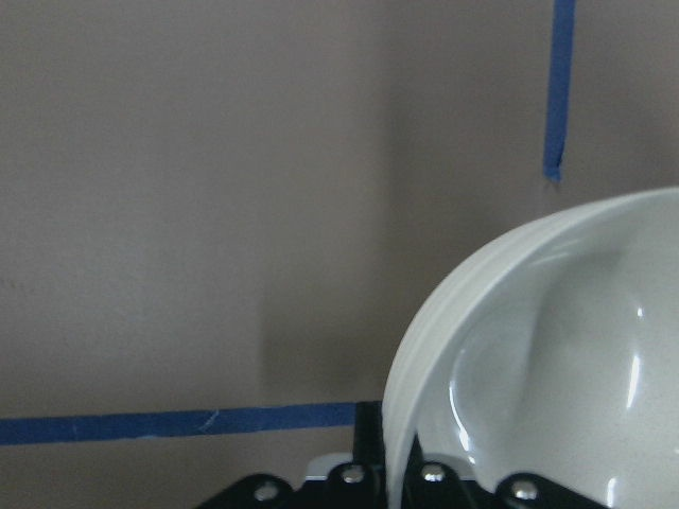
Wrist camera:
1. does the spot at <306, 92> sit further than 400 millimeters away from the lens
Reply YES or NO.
NO
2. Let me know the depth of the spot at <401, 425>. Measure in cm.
about 13.5 centimeters
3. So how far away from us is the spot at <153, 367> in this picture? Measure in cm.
about 18.5 centimeters
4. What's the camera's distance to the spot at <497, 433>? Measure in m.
about 0.208 meters
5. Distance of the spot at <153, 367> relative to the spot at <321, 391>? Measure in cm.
about 6.5 centimeters
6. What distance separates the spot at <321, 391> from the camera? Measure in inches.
about 7.8 inches
